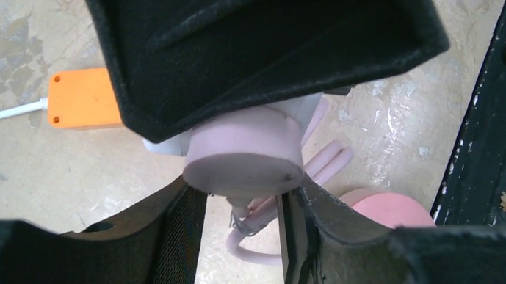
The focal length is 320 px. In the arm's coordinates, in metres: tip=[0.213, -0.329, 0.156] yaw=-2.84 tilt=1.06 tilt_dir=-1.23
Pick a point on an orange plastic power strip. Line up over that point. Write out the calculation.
Orange plastic power strip: pixel (82, 98)
Where the gripper would land: (246, 162)
Error right in the picture ~ -0.152 m
Error up in the picture ~ 0.059 m
Picture right, in the arm's axes = (cos(yaw), sin(yaw)) = (cos(-2.84), sin(-2.84)) = (-0.955, -0.297)
Picture up, in the arm's axes = (-sin(yaw), cos(yaw)) = (0.297, -0.955)
Move = error right * picture right + error up * picture up = -0.152 * (-0.955, -0.297) + 0.059 * (0.297, -0.955) = (0.163, -0.011) m
Goal = tip + move = (0.213, -0.329) + (0.163, -0.011) = (0.376, -0.340) m
Length of the move = sqrt(0.163**2 + (-0.011)**2) = 0.163 m
Lined up before moving (within 0.02 m)? 0.163 >= 0.02, so no
